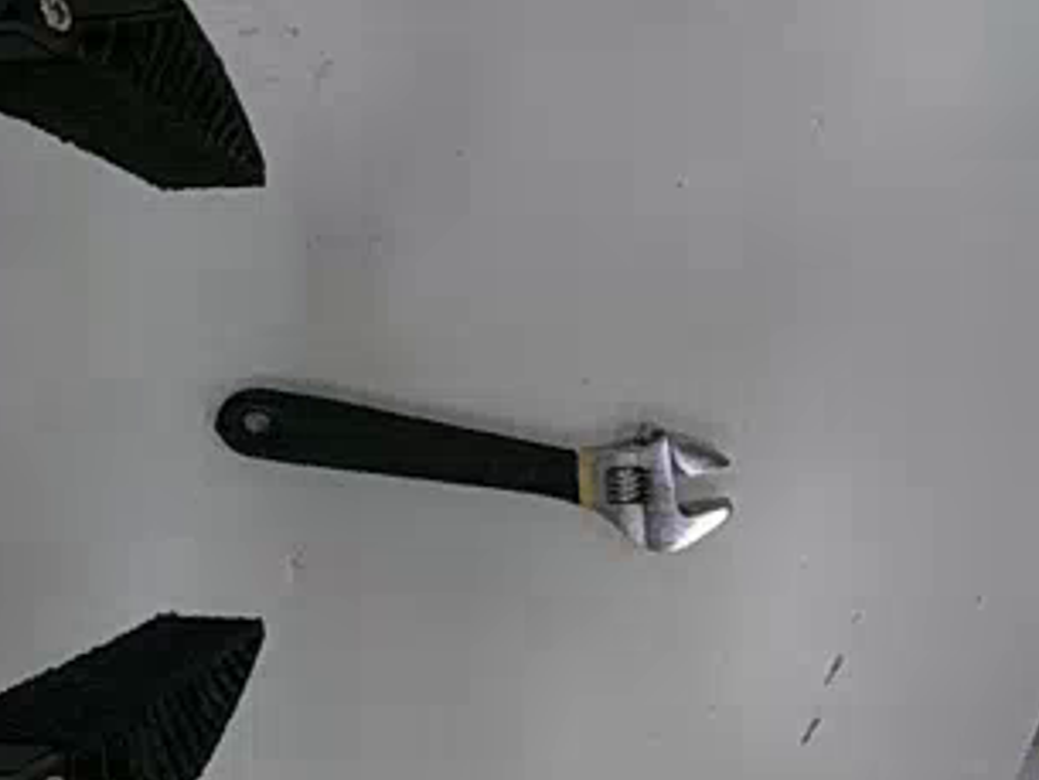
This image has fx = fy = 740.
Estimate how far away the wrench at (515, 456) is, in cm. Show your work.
Real size ≈ 18.7 cm
Edge pixels: (243, 392), (731, 507)
Size in pixels = sqrt((731 - 243)^2 + (507 - 392)^2) = 501 px
Distance from the camera = focal length * real size / size in pixels = 740 * 18.7 / 501 = 27.6 cm
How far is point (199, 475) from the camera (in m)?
0.261
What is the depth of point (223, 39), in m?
0.217
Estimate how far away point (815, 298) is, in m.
0.282
